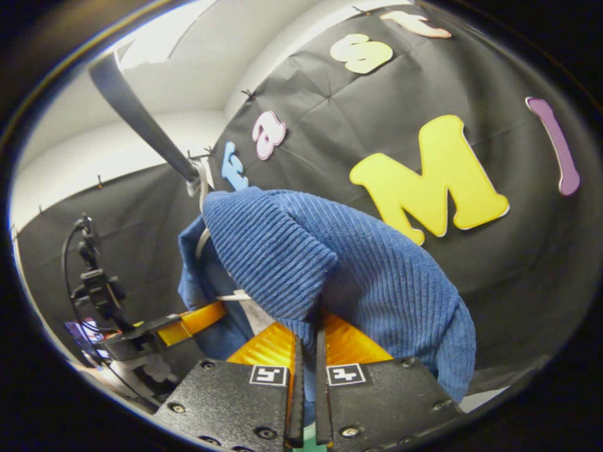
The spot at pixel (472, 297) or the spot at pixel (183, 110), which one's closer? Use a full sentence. Comparing how far the spot at pixel (183, 110) and the spot at pixel (472, 297) are from the camera, the nearer is the spot at pixel (472, 297).
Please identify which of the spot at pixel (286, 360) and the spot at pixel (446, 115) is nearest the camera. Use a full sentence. Checking the spot at pixel (286, 360) against the spot at pixel (446, 115), the one with less depth is the spot at pixel (286, 360).
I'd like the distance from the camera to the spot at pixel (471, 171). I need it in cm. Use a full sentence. Along the camera's viewing axis, the spot at pixel (471, 171) is 30.9 cm out.
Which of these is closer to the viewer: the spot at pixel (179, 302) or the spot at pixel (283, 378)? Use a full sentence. Looking at the spot at pixel (179, 302) and the spot at pixel (283, 378), what sits nearer the lens is the spot at pixel (283, 378).
